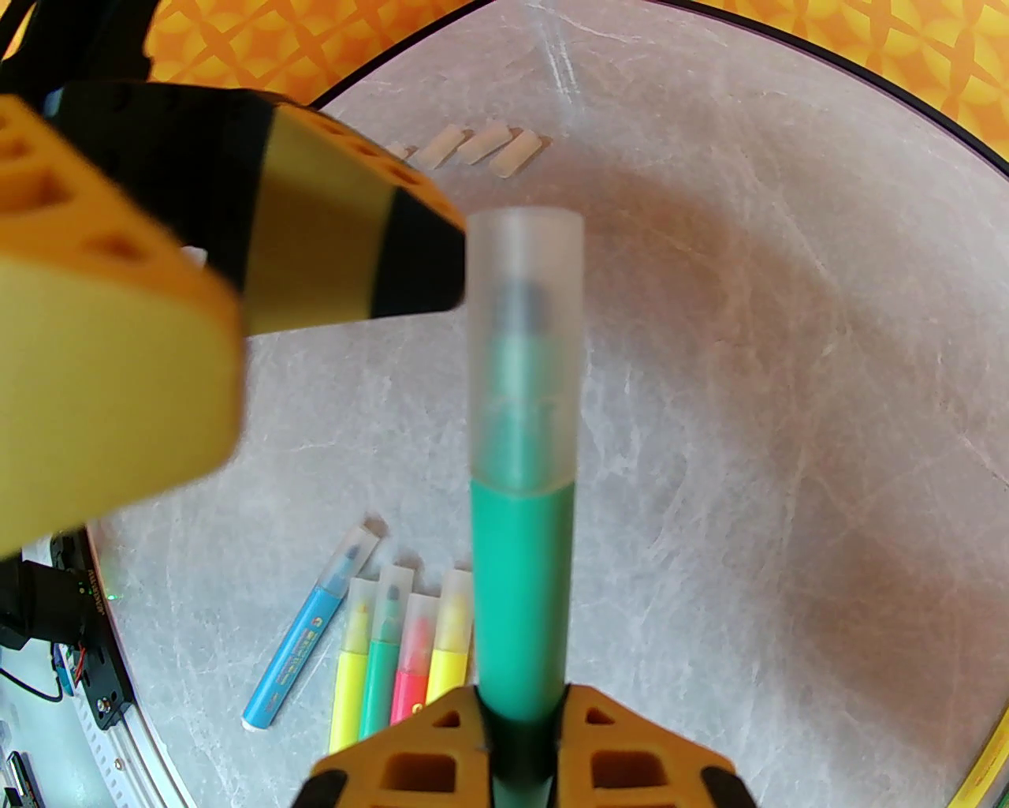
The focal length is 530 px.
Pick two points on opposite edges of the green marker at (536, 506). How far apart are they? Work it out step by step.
Physical span: about 1.4 cm
Endpoints: (472, 506), (573, 507)
Span in pixels = sqrt((573 - 472)^2 + (507 - 506)^2) = 101 px
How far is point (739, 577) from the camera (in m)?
0.192
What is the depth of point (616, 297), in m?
0.253
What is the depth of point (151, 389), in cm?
3.3
